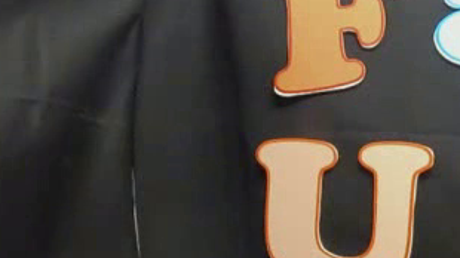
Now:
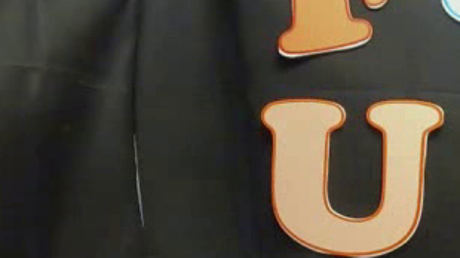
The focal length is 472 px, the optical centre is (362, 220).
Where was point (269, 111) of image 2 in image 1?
[263, 150]
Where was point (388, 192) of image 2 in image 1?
[378, 232]
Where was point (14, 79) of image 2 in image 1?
[16, 111]
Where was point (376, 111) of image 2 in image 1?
[367, 153]
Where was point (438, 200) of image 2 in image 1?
[427, 241]
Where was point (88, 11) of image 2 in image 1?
[89, 44]
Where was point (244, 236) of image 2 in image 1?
out of view
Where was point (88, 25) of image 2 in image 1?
[89, 59]
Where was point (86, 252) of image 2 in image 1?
out of view
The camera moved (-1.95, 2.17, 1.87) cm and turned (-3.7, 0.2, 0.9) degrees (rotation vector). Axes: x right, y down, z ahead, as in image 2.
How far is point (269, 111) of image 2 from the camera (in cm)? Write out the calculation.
In image 1: (263, 150)
Lens distortion: too large to triangulate
Depth ≈ 85.4 cm
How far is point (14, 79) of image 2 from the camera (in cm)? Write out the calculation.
In image 1: (16, 111)
Lens distortion: too large to triangulate
Depth ≈ 56.4 cm
